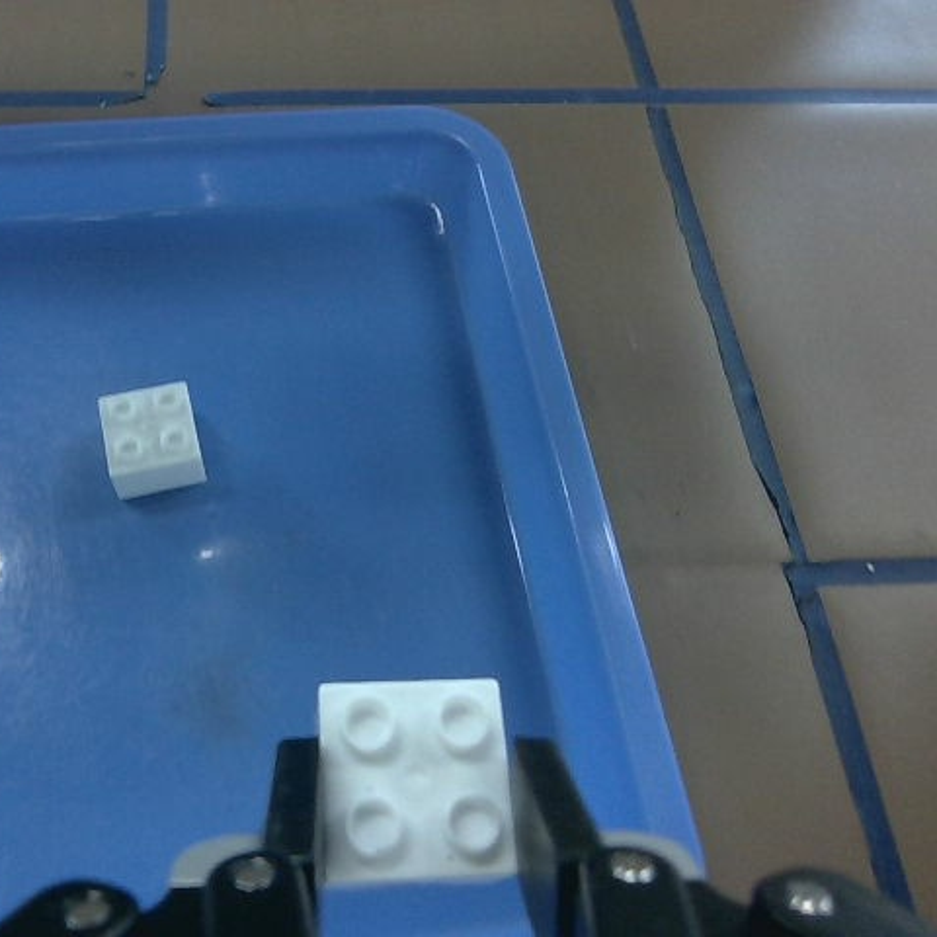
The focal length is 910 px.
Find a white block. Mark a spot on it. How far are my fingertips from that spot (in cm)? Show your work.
Where the fingertips would meet: at (416, 795), depth ≈ 16.0 cm
White block: at (412, 752), depth ≈ 15.4 cm
Ahead = object depth - fingertip depth = 15.4 - 16.0 = -0.6 cm
Right of the fingertips ≈ -0.1 cm
Down from the fingertips ≈ -0.9 cm
Straight-line distance = √(ahead² + right² + down²) = √((-0.6)² + (-0.1)² + (-0.9)²) = 1.1 cm
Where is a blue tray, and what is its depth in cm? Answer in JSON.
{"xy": [36, 682], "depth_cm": 30.0}
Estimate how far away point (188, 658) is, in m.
0.305
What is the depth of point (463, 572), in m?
0.324
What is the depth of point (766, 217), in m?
0.411
